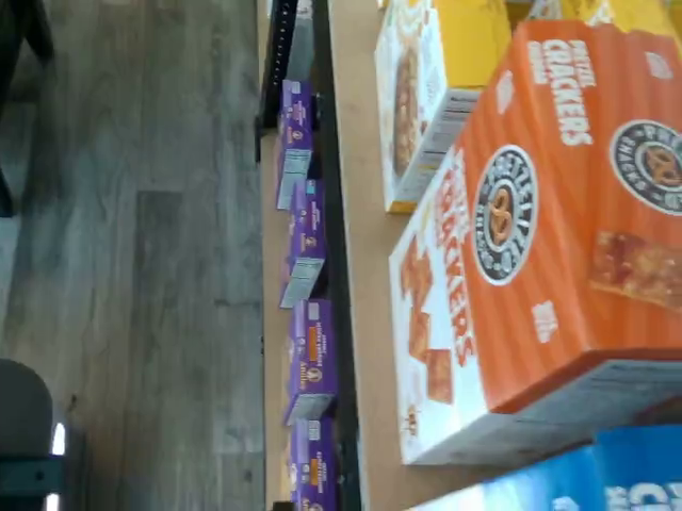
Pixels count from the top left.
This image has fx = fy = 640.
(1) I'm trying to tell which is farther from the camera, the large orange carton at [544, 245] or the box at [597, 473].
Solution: large orange carton
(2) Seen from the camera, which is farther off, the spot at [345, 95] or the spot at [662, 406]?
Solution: spot at [345, 95]
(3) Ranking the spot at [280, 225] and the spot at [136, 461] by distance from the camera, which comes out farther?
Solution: spot at [280, 225]
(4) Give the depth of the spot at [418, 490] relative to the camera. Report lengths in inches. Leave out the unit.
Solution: 14.7
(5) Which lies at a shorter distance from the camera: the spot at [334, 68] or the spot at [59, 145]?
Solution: spot at [334, 68]
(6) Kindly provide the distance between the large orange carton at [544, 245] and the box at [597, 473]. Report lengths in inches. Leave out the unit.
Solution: 3.1
